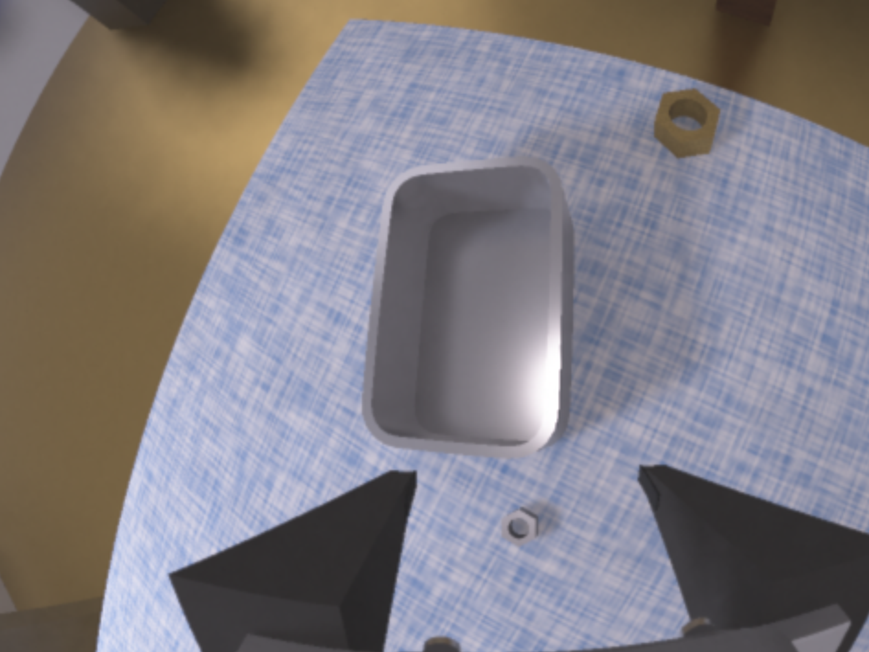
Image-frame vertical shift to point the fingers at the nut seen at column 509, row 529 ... Down
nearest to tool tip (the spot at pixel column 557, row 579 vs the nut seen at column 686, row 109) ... The spot at pixel column 557, row 579
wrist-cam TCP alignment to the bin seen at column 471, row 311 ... 0.022 m left, 0.016 m up
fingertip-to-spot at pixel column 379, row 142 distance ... 0.296 m
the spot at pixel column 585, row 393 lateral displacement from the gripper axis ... 0.044 m right
